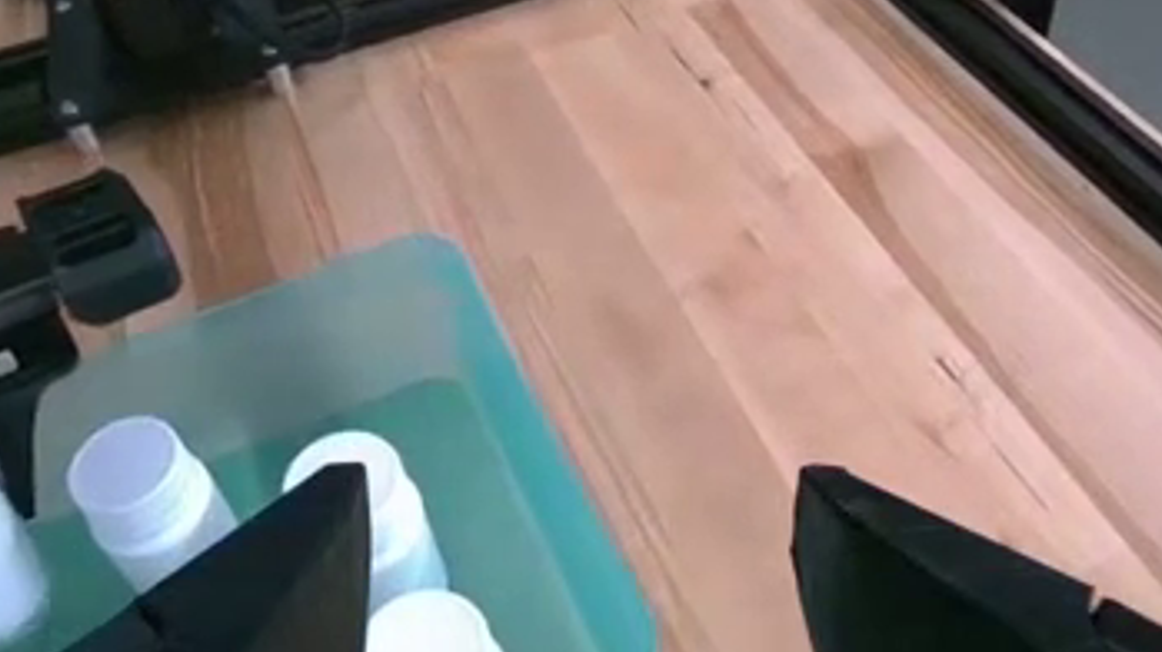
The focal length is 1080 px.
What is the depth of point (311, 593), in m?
0.082
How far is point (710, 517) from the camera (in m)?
0.364
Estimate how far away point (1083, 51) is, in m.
1.798
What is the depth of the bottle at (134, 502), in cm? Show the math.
Real size ≈ 3.6 cm
Opposite edges: (93, 531), (194, 460)
Apparent size = √((194 - 93)² + (531 - 460)²) = 123 px
Distance = focal length · real size / apparent size = 1080 · 3.6 / 123 = 31.6 cm
